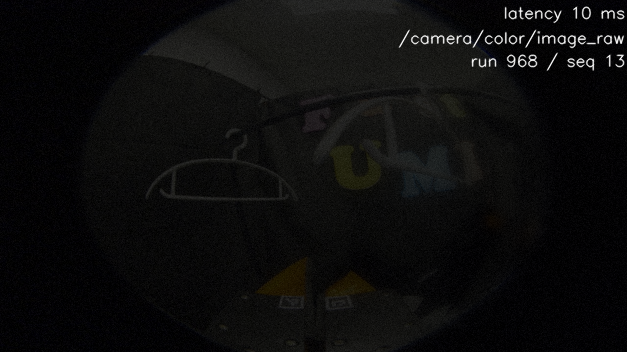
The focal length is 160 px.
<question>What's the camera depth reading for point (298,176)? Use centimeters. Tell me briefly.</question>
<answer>About 101.6 centimeters.</answer>
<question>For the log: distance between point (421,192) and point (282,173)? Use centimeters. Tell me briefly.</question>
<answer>Roughly 91.0 centimeters in a straight line.</answer>
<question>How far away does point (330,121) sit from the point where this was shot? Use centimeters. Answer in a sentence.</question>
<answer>The depth is 105.8 centimeters.</answer>
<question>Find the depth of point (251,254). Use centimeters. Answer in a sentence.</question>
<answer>The depth is 36.6 centimeters.</answer>
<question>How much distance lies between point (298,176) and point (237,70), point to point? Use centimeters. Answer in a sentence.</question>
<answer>It comes to 183.8 centimeters.</answer>
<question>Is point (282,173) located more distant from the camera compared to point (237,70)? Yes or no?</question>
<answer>no</answer>
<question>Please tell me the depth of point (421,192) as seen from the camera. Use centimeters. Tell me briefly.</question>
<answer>78.4 centimeters or so.</answer>
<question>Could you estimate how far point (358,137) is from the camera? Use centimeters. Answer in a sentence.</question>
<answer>Point (358,137) sits about 97.7 centimeters away.</answer>
